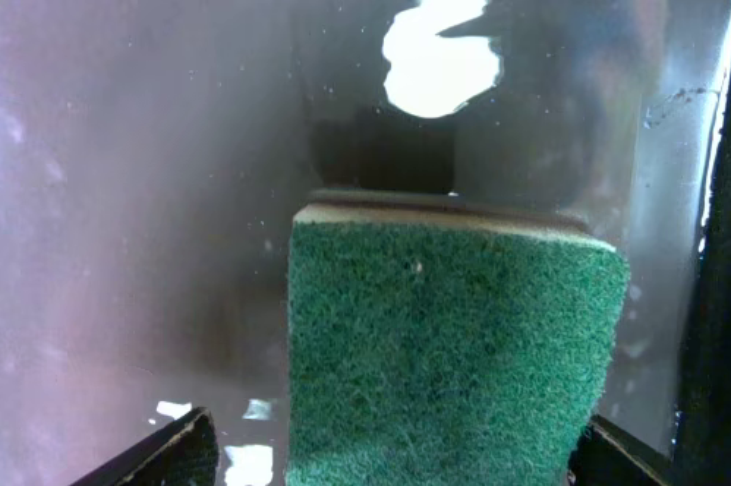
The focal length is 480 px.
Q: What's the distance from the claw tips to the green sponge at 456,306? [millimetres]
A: 36 millimetres
